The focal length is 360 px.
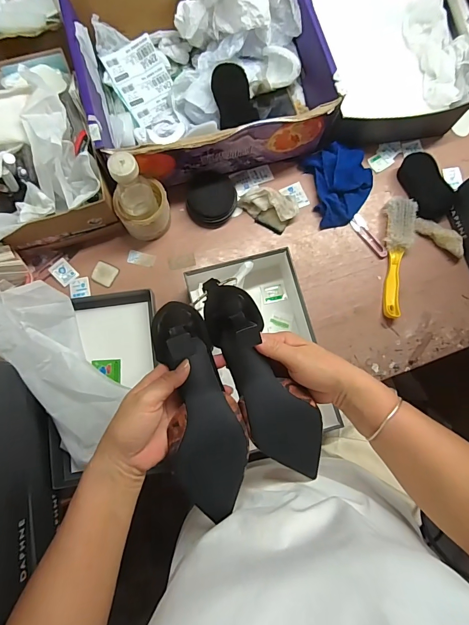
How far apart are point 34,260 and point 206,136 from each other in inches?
14.70

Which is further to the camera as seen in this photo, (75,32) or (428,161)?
(428,161)

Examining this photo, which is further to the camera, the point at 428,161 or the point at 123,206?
the point at 428,161

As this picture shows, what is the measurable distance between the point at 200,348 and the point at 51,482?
14.92 inches

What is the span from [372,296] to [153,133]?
0.492m

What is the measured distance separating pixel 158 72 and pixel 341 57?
354mm

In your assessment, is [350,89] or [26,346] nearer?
[26,346]

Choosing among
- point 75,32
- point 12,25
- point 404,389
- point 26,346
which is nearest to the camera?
point 26,346

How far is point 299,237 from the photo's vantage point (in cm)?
68.9

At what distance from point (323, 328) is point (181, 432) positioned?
385mm

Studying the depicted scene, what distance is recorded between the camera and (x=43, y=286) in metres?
0.584

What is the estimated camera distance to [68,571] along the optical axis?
31.4 centimetres

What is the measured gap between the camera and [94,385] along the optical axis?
587 millimetres

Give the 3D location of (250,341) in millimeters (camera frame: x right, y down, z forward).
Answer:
(17, 31, 387)

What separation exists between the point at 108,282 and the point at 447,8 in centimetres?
80.2

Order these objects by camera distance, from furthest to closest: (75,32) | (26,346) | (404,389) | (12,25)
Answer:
1. (404,389)
2. (12,25)
3. (75,32)
4. (26,346)

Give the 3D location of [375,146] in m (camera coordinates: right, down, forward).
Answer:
(0.285, -0.335, 0.726)

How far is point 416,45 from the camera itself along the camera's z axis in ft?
2.243

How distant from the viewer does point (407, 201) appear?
67.8cm

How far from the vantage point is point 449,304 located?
0.678 meters

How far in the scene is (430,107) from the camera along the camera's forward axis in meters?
0.676

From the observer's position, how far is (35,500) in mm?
516

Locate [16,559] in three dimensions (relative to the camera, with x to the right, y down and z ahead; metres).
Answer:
(-0.277, 0.313, 0.458)
